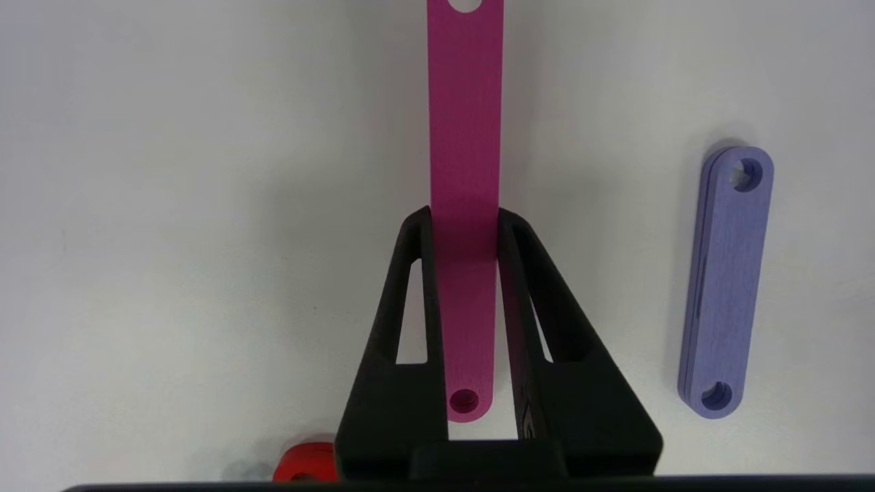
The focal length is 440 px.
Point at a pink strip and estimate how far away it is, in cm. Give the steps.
Location: (465, 205)
Opposite edges: (431, 211), (498, 211)
Apparent size = 498 − 431 = 67 px
Actual size ≈ 1.7 cm
Distance from the camera = focal length × actual size ÷ apparent size = 440 × 1.7 ÷ 67 = 11.2 cm
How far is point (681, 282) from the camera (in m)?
0.14
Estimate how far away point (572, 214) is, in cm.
13.9
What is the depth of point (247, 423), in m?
0.15
